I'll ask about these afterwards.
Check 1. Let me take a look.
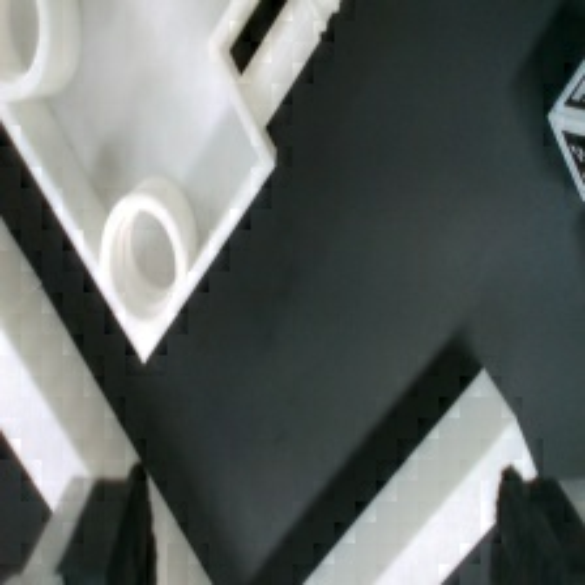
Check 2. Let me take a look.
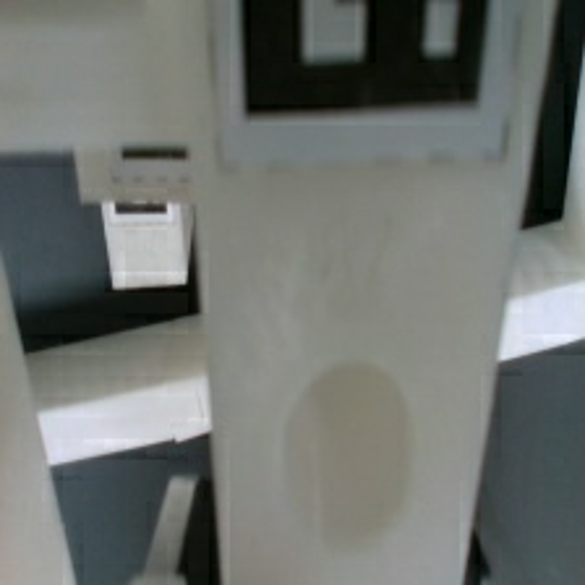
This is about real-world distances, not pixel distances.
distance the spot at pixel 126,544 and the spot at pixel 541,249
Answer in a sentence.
The spot at pixel 541,249 lies at a distance from the spot at pixel 126,544 of about 26.8 cm.
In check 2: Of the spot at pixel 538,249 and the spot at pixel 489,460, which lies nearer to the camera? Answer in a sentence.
Checking the spot at pixel 538,249 against the spot at pixel 489,460, the one with less depth is the spot at pixel 538,249.
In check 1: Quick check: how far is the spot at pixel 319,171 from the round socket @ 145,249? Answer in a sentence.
The straight-line distance between the spot at pixel 319,171 and the round socket @ 145,249 is 8.2 cm.
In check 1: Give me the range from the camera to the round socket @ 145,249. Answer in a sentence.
The camera sees the round socket @ 145,249 at a depth of 18.8 cm.
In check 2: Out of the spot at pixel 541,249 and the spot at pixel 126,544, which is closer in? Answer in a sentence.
Between the spot at pixel 541,249 and the spot at pixel 126,544, the one closer to the camera is the spot at pixel 541,249.
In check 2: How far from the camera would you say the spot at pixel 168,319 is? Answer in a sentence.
Seen from the camera, the spot at pixel 168,319 lies at a depth of 22.2 cm.
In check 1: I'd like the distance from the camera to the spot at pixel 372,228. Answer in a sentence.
The spot at pixel 372,228 sits 19.2 cm from the camera.
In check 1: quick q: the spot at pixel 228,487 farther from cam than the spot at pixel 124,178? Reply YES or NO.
YES
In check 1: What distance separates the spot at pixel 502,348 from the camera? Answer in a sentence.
The spot at pixel 502,348 appears at a camera distance of 20.5 cm.
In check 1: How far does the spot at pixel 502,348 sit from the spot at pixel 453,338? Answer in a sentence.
The distance from the spot at pixel 453,338 to the spot at pixel 502,348 is 2.5 cm.
